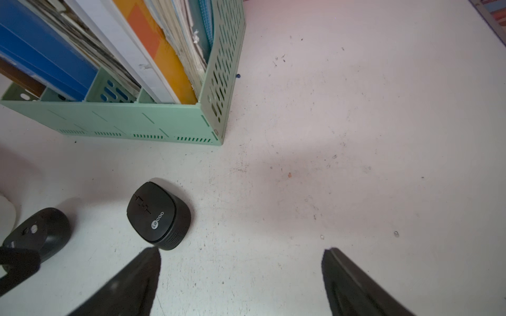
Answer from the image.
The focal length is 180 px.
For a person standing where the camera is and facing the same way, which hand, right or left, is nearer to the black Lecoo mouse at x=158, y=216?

left

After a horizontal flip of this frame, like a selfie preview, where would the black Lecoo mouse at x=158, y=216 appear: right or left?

right

